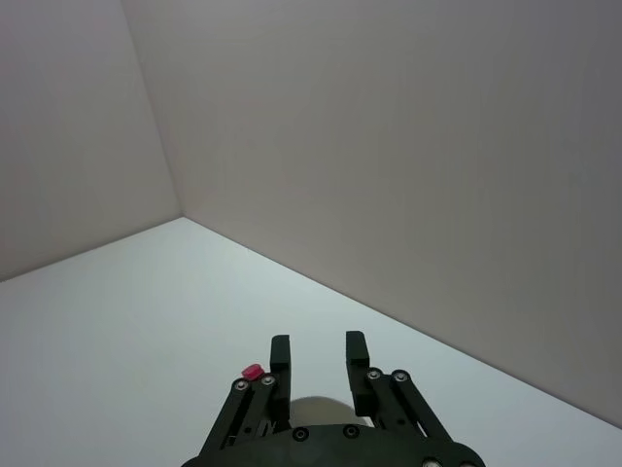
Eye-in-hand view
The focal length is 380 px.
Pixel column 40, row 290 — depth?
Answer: 0.710 m
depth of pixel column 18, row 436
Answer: 0.420 m
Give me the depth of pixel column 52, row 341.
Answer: 0.565 m
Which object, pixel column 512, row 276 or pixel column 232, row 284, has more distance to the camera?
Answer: pixel column 232, row 284
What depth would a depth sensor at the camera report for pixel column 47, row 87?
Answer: 0.689 m
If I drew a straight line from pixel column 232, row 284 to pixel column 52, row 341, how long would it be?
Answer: 0.276 m
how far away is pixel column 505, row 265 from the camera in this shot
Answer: 0.362 m
